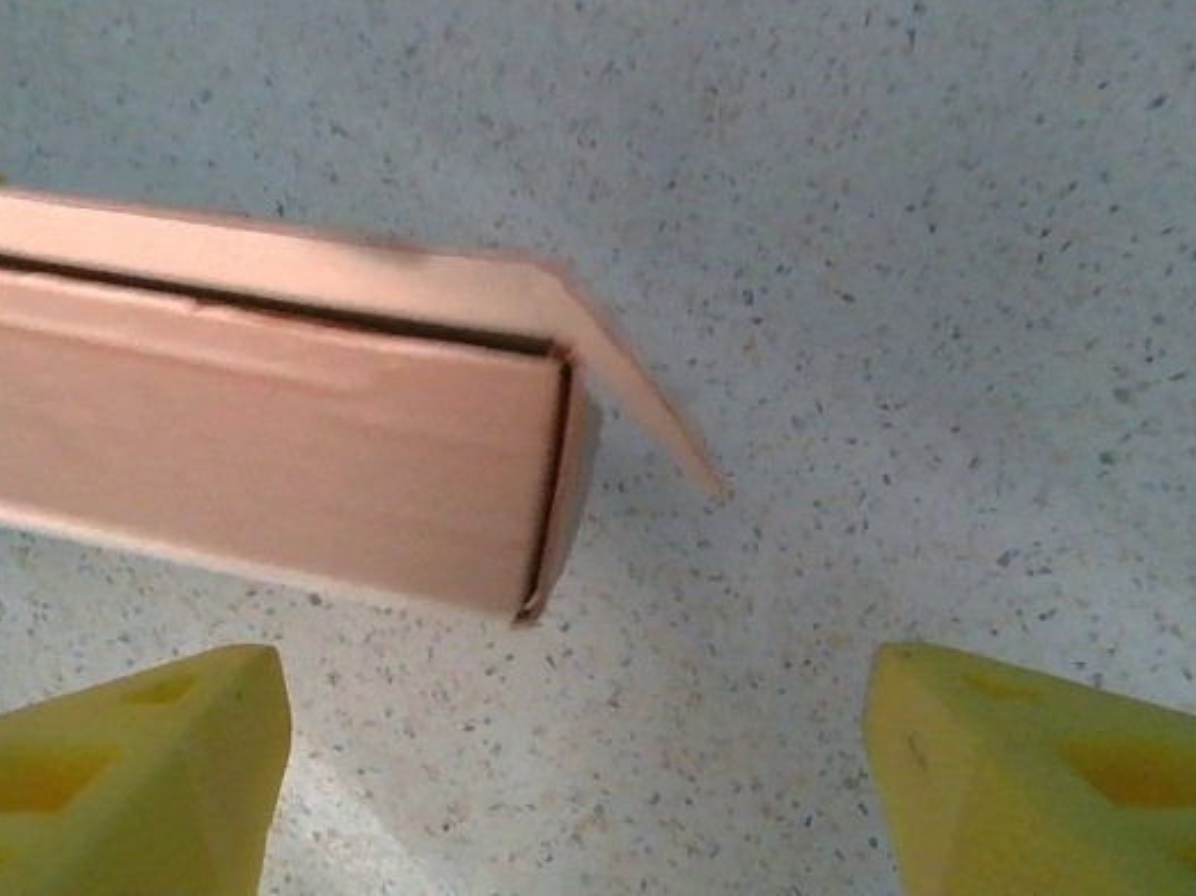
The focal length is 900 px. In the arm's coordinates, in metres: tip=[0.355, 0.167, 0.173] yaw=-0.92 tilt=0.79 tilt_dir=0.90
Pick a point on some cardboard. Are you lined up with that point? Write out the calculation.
Cardboard: at (294, 404)
Where the gripper would land if it went straight down: (715, 651)
Gap right in the image ≈ -0.047 m
Gap up in the image ≈ 0.038 m
Image right, in the arm's axes = (cos(yaw), sin(yaw)) = (cos(-0.92), sin(-0.92)) = (0.606, -0.796)
Image up, in the arm's axes = (-sin(yaw), cos(yaw)) = (0.796, 0.606)
Move = gap right × image right + gap up × image up = -0.047 × (0.606, -0.796) + 0.038 × (0.796, 0.606) = (0.002, 0.060) m
Goal = tip + move = (0.355, 0.167) + (0.002, 0.060) = (0.357, 0.227) m
Length of the move = √(0.002² + 0.060²) = 0.060 m
Lined up (within 0.02 m)? 0.060 ≥ 0.02, so no
